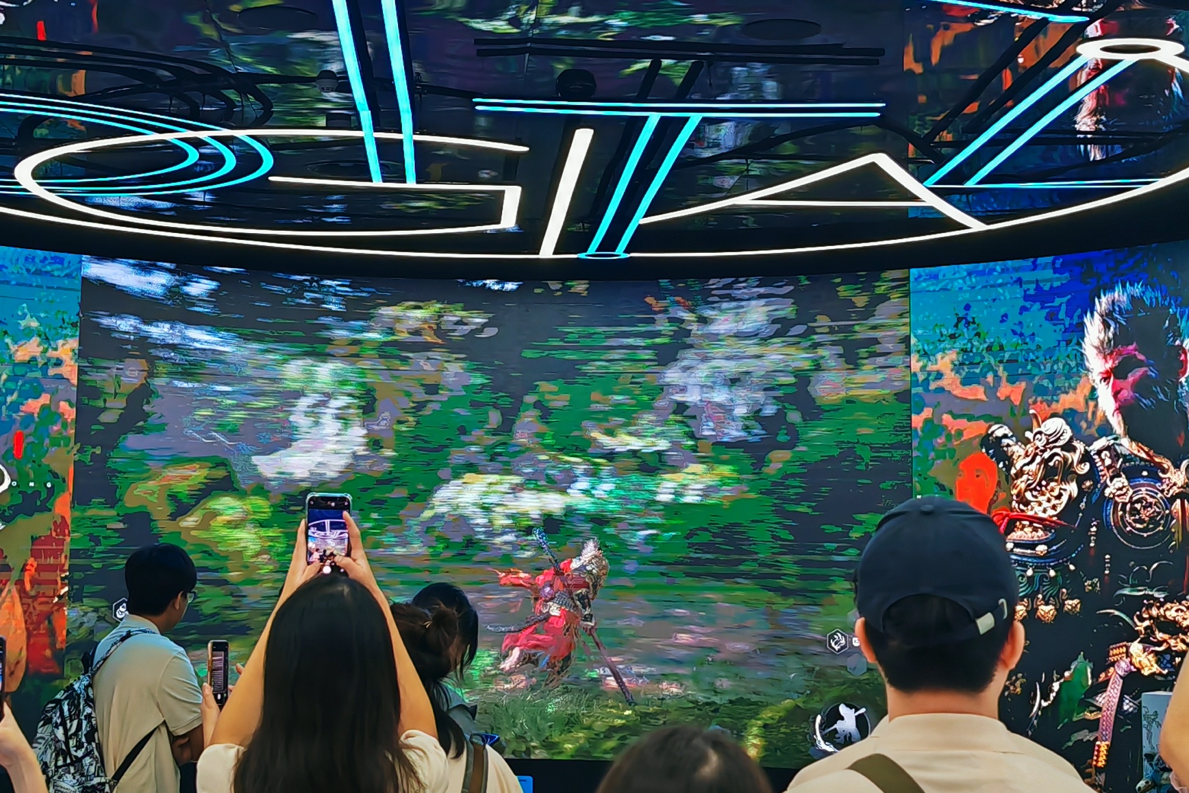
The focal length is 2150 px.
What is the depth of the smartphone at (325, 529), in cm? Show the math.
Opposite edges: (323, 493), (323, 565)
Physical size across the view ≈ 11.8 cm
Size in pixels = 565 − 493 = 72 px
Distance from the camera = focal length × physical size / size in pixels = 2150 × 11.8 / 72 = 352.4 cm
